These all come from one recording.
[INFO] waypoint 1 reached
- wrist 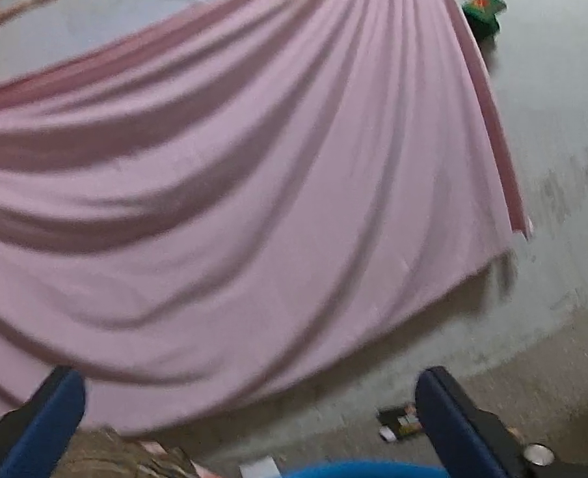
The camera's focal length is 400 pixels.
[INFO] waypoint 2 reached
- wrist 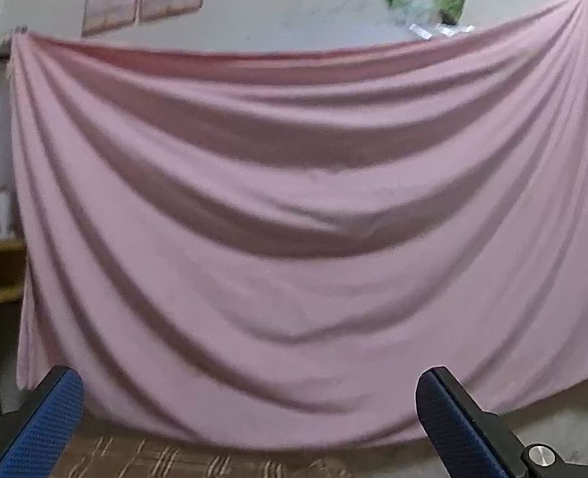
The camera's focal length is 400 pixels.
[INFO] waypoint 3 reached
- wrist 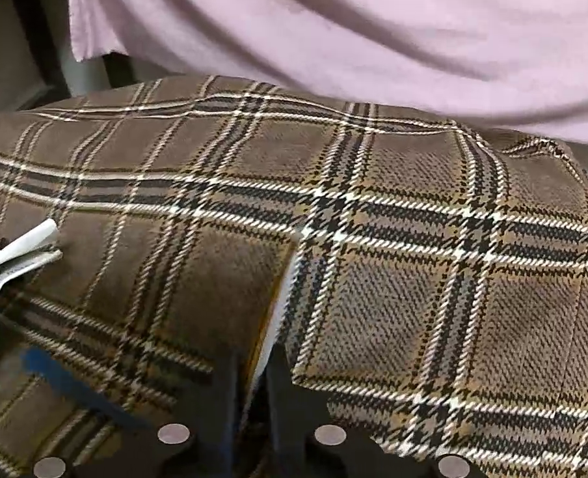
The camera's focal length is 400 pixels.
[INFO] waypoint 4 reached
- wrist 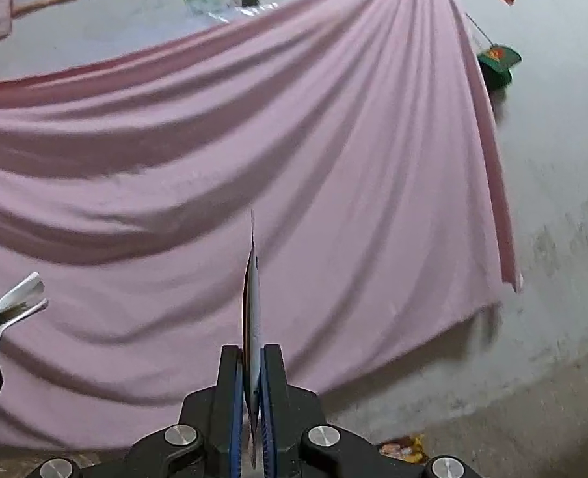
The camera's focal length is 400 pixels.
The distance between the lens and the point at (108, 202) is 84.9 centimetres.
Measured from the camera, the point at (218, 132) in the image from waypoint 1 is 90.0 centimetres away.
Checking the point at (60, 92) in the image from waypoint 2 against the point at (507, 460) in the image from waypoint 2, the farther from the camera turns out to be the point at (60, 92) in the image from waypoint 2.
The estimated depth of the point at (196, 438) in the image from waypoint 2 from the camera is 83.9 centimetres.
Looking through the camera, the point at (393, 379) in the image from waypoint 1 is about 109.1 centimetres away.
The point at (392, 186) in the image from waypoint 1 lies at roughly 96.7 centimetres from the camera.
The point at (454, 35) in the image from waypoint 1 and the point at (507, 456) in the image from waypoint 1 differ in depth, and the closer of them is the point at (507, 456) in the image from waypoint 1.
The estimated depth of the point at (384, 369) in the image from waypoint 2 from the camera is 86.7 centimetres.
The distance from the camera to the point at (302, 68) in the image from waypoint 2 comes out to 89.6 centimetres.
